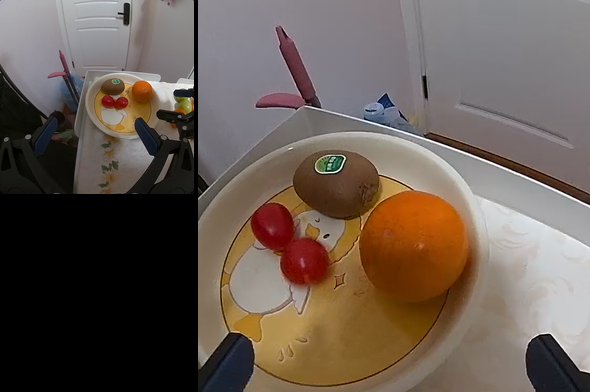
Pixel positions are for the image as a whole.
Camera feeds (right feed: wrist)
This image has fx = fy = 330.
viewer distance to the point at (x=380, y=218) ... 17 centimeters
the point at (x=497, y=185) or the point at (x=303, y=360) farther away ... The point at (x=497, y=185)
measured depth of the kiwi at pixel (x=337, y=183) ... 20 centimeters
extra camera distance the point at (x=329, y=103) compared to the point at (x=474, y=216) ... 76 centimeters
